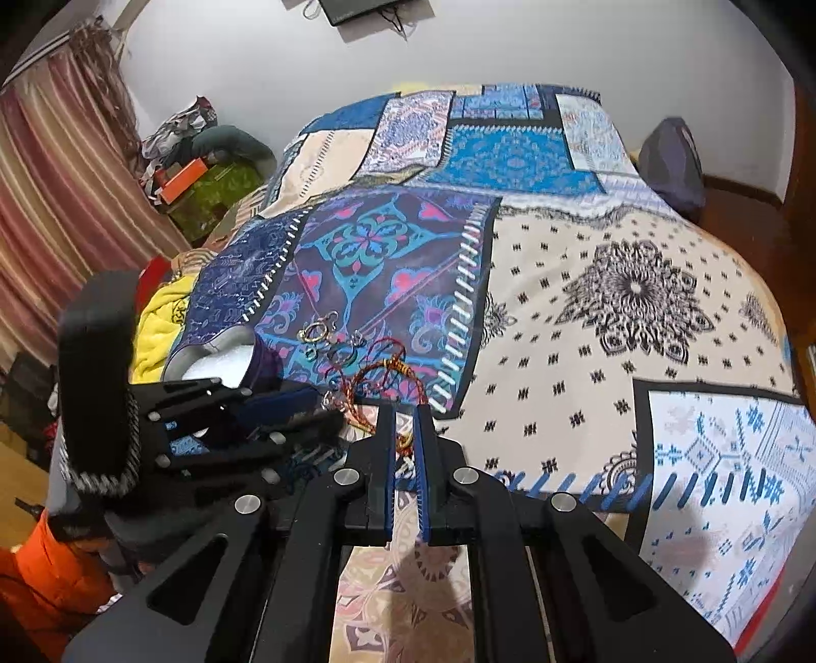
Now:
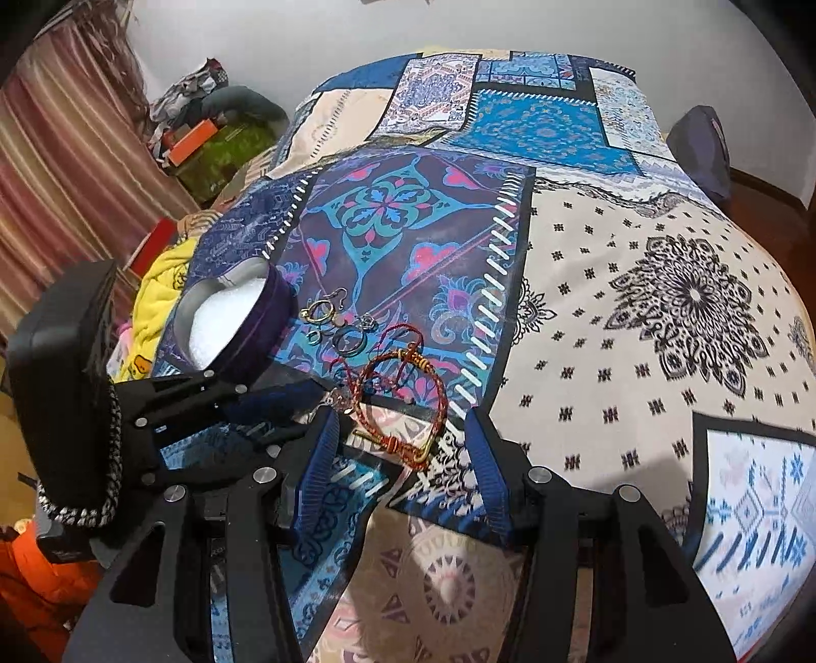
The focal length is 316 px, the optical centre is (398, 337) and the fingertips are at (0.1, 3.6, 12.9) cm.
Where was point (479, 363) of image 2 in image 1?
[453, 366]
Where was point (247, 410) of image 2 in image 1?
[251, 411]
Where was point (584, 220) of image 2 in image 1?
[540, 239]
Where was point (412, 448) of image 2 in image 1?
[398, 436]
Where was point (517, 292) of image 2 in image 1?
[483, 305]
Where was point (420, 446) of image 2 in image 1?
[405, 434]
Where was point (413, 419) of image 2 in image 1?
[398, 414]
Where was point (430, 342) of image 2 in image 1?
[410, 352]
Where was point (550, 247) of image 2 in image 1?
[509, 264]
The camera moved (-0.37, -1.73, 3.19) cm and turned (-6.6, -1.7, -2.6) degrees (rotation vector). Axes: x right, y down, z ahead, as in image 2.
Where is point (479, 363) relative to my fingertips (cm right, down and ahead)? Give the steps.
Match in image 1: (453, 366)
Lens distortion: small
Without the rotation = (453, 366) rotated by (6.6, 1.7, 2.6) degrees = (462, 332)
Disparity in y = 332 - 363 = -31 px
Pixels from centre = 332 - 337 = -5 px
Depth = (focal length × move down - pixels from centre × move ahead) / disparity = (316 × (-1.73) - (-5) × 3.19) / (-31) = (-546.68 - (-15.95)) / (-31) = -530.73 / (-31) = 17.1 cm
Right of the camera = (x - centre x) × depth / focal length = (479 - 398) × 17.1 / 316 = 4.4 cm
Down from the camera = (y - centre y) × depth / focal length = (363 - 337) × 17.1 / 316 = 1.4 cm
Offset = (right, down, depth) - fingertips = (4.4, 1.4, 17.1) - (0.1, 3.6, 12.9) = (4.3, -2.2, 4.2) cm
Would closing now pinch that exact spot? no
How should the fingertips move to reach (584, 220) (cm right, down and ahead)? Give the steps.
Match in image 1: (540, 239)
Lens distortion: too large to triangulate
Depth ≈ 16.8 cm
Right of the camera ≈ 12.1 cm
Down from the camera ≈ -7.6 cm
Offset = (right, down, depth) - fingertips = (12.1, -7.6, 16.8) - (0.1, 3.6, 12.9) = (12.0, -11.2, 3.9) cm
Would closing now pinch that exact spot? no
